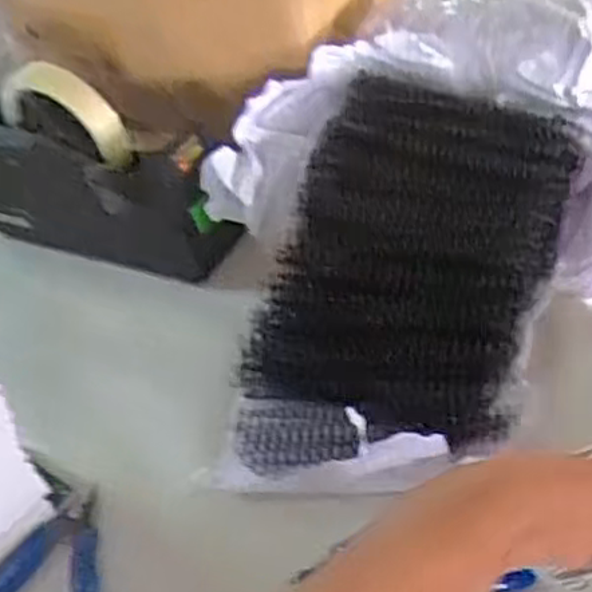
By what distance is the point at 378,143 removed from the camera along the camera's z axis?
0.554 meters

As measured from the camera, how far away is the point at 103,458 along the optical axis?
19.95 inches

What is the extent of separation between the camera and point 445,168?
539 mm

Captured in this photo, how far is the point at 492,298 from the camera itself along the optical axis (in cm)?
48.7

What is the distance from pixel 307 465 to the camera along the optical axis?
0.465m

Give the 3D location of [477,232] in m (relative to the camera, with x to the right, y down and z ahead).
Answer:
(0.109, -0.038, 0.506)

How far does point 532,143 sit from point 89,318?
0.319 metres

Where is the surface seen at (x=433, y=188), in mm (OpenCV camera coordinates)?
(87, -67, 534)

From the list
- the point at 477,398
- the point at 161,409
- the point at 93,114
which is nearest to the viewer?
the point at 477,398

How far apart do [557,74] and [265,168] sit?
7.78 inches

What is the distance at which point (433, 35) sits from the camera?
56.2 centimetres

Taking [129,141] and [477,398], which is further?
[129,141]

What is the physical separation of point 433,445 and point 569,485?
0.535ft

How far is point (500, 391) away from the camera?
0.459 metres

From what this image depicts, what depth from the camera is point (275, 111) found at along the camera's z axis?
60.0 centimetres

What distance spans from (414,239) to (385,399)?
0.103 m

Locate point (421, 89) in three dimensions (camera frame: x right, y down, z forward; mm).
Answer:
(83, -136, 568)

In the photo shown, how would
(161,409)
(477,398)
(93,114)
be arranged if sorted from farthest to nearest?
(93,114) → (161,409) → (477,398)

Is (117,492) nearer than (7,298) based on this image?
Yes

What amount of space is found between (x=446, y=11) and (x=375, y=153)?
0.126 meters

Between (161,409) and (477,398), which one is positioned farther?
(161,409)

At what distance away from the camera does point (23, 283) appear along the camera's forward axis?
0.642 m

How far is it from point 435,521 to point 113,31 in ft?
1.659
